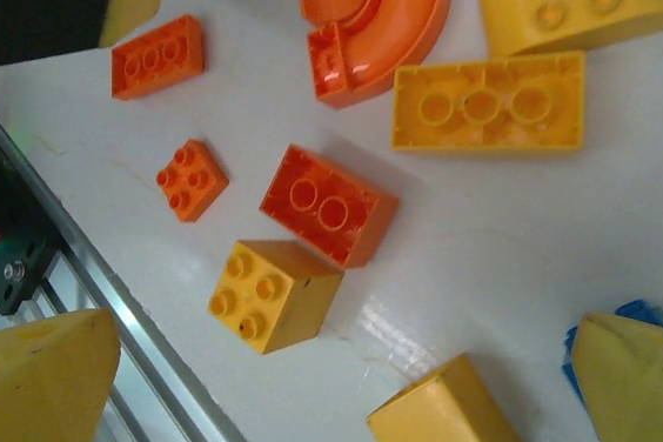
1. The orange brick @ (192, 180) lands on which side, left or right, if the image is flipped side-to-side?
right
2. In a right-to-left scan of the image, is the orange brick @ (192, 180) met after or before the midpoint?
after
